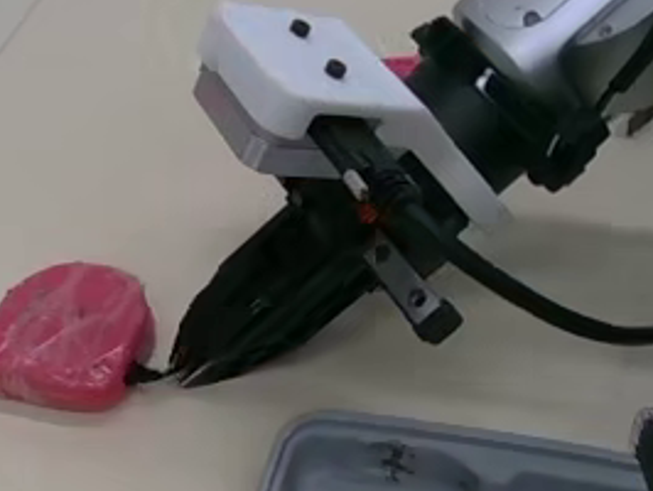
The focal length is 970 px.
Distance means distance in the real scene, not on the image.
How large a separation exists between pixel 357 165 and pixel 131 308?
0.402 feet

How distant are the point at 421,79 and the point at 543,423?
4.39 inches

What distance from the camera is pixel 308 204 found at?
278 mm

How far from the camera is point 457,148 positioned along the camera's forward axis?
279mm

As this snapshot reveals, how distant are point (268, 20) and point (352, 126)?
3.8cm

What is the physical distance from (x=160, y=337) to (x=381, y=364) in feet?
0.26

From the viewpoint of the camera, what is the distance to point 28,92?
1.573 ft

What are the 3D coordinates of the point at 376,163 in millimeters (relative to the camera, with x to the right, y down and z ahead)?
(13, -20, 252)

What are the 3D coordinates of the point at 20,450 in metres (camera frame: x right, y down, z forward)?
(-0.101, 0.068, 0.309)

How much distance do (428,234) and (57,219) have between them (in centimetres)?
20.2

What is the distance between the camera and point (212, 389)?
324 mm

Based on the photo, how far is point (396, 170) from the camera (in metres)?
0.25

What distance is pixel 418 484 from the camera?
0.28m

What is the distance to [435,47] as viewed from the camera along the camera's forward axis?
29.6 cm

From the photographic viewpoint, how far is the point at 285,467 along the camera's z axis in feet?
0.91

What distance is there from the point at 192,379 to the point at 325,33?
0.404 ft

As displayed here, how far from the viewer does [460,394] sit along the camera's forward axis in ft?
1.03

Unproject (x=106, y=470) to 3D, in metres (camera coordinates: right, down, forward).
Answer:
(-0.070, 0.072, 0.300)
